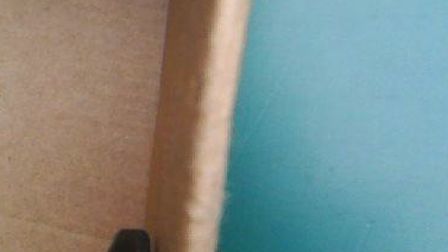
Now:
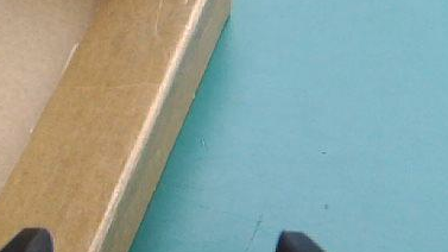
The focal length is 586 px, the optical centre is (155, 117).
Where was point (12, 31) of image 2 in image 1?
out of view
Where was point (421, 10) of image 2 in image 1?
out of view
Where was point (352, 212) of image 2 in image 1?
out of view
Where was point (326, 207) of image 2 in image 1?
out of view
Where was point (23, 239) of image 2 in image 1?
on the gripper
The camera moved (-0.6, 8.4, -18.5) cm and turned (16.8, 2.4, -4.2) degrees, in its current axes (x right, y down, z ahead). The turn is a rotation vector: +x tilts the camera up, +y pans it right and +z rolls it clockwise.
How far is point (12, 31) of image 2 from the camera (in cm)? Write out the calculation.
Same point in image 1: out of view, so can't triangulate
Estimated depth ≈ 36.1 cm
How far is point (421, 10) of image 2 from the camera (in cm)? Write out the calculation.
Same point in image 1: out of view, so can't triangulate
Estimated depth ≈ 34.6 cm
